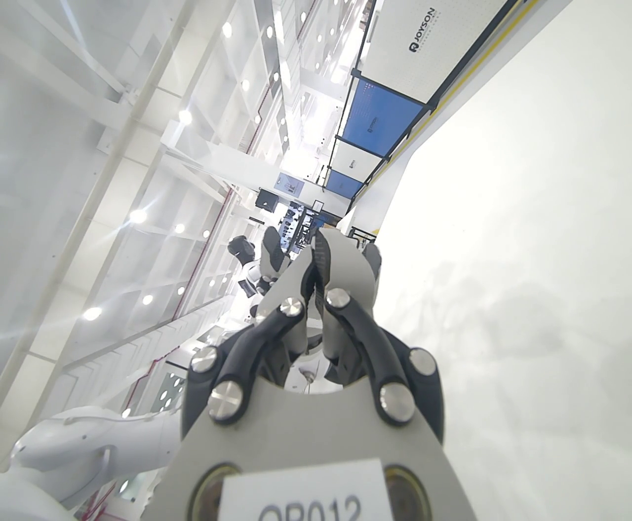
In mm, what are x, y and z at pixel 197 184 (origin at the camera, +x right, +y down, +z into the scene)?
(-3022, -1588, 5459)

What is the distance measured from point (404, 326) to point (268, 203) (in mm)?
5371

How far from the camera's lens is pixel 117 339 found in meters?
4.75

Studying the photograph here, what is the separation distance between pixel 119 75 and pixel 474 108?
532.3 cm

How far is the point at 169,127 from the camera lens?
4.17 metres

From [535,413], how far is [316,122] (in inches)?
289.80

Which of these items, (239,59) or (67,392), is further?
(239,59)

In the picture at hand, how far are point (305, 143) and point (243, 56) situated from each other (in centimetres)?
242.2

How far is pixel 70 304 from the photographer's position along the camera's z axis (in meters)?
3.70

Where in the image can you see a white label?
[303, 496]

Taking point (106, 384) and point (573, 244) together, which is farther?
point (106, 384)

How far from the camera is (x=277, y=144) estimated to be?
6738 millimetres

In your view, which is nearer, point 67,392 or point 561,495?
point 561,495

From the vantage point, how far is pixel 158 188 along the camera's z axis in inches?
183.69

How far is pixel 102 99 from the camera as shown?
3.31 metres

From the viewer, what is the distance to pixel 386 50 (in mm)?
2135

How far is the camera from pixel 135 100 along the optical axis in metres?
3.82

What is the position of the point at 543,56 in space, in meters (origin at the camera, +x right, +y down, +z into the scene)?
(0.274, -0.236, 0.273)
